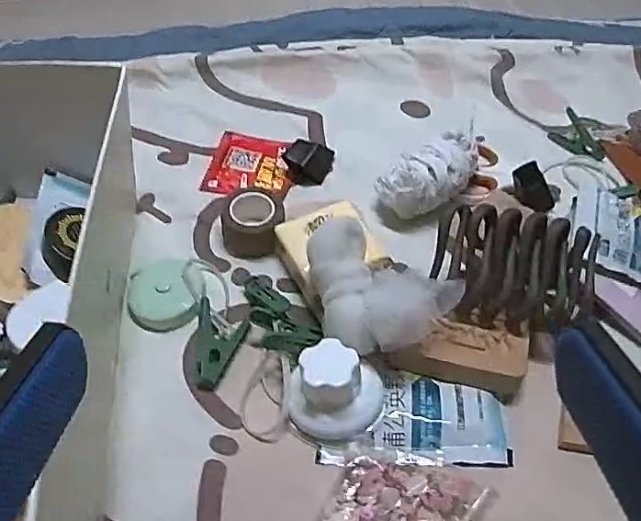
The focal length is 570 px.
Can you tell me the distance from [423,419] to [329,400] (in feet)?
0.170

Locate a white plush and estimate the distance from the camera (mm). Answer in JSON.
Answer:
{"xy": [354, 282], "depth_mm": 284}

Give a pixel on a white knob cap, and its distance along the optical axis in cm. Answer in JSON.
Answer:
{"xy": [331, 383], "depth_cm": 25.7}

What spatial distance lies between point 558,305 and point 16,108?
0.355 metres

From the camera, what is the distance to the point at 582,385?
9.9 cm

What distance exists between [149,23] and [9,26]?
0.189 meters

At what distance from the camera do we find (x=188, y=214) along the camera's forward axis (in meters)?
0.387

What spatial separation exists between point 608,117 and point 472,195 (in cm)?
18.0

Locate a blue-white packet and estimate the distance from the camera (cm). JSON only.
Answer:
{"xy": [441, 420], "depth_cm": 27.7}

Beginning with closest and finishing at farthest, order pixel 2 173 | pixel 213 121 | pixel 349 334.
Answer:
pixel 349 334 → pixel 2 173 → pixel 213 121

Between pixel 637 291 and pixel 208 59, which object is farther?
pixel 208 59

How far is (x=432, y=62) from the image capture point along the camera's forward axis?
1.552 feet

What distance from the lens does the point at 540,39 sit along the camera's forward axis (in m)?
0.499

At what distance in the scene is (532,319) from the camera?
12.54 inches

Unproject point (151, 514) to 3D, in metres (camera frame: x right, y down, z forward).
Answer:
(-0.080, 0.126, 0.247)

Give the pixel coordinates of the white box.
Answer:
(110,181)

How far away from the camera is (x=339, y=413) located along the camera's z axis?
0.886 ft

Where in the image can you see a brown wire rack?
(514, 264)

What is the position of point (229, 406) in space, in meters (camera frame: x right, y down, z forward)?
(-0.047, 0.078, 0.289)

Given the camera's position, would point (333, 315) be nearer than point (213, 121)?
Yes

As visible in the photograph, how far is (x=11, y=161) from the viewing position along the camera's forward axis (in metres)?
0.357

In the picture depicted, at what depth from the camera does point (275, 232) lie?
13.66 inches
